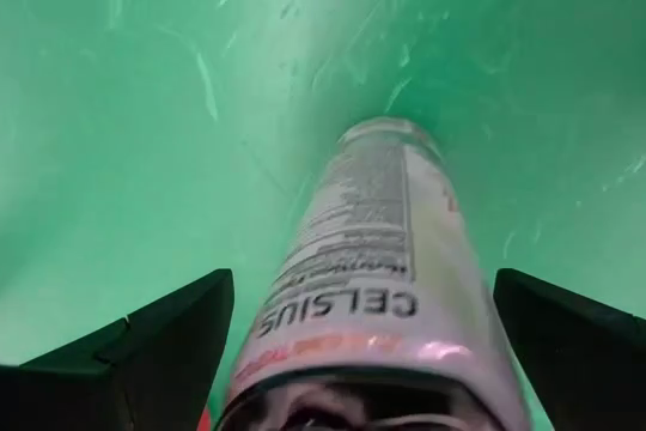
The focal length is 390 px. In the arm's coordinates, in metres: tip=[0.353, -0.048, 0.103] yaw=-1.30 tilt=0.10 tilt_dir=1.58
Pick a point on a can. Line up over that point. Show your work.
Can: pixel (366, 360)
Where the gripper would land: (364, 287)
Error right in the image ≈ 0.000 m
Error up in the image ≈ 0.009 m (measured parallel to the ground, though from here the point appears below the landing spot)
Image right, in the arm's axes = (cos(yaw), sin(yaw)) = (cos(-1.30), sin(-1.30)) = (0.267, -0.964)
Image up, in the arm's axes = (-sin(yaw), cos(yaw)) = (0.964, 0.267)
Move = error right × image right + error up × image up = 0.000 × (0.267, -0.964) + 0.009 × (0.964, 0.267) = (0.009, 0.002) m
New position = tip + move = (0.353, -0.048) + (0.009, 0.002) = (0.362, -0.046) m
Distance to move = √(0.009² + 0.002²) = 0.009 m
Lined up to begin with (within 0.02 m)? 0.009 < 0.02, so yes
